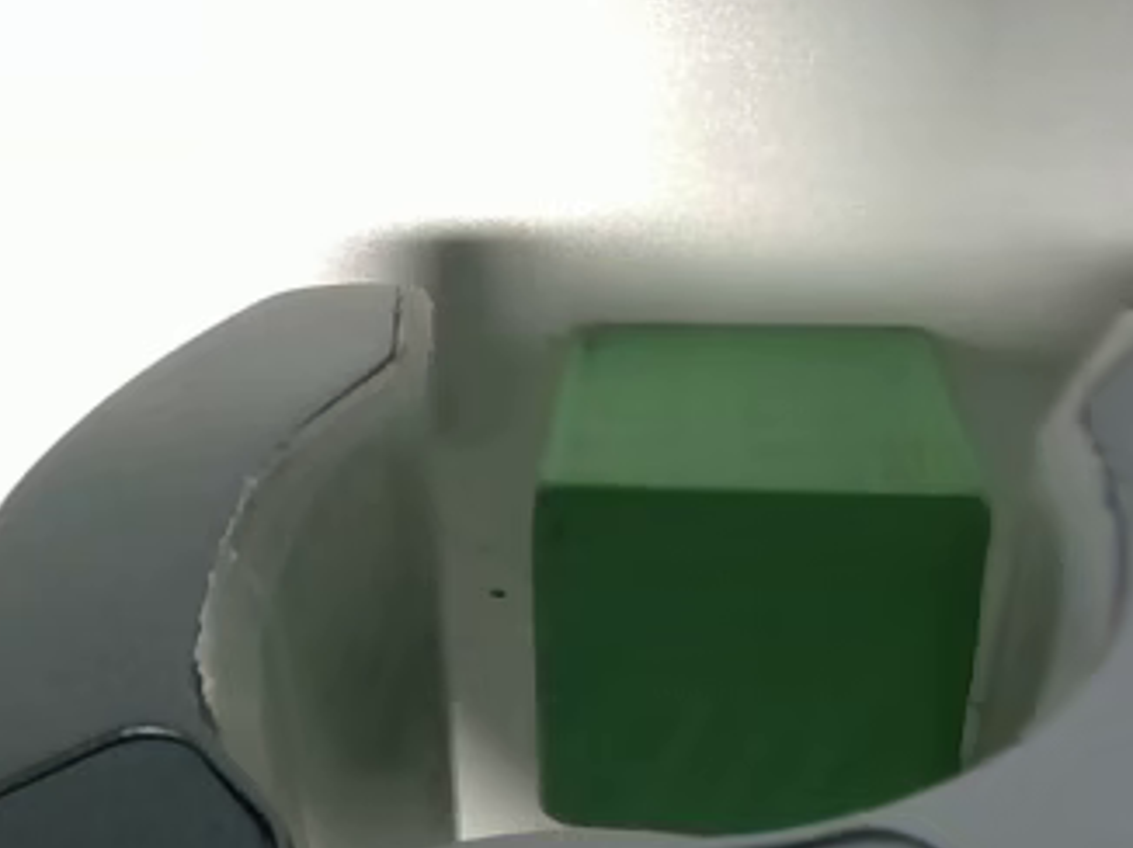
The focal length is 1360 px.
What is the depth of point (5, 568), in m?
0.088
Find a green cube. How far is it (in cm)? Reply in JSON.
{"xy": [759, 509], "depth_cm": 11.7}
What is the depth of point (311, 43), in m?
0.149
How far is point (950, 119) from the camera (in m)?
0.141
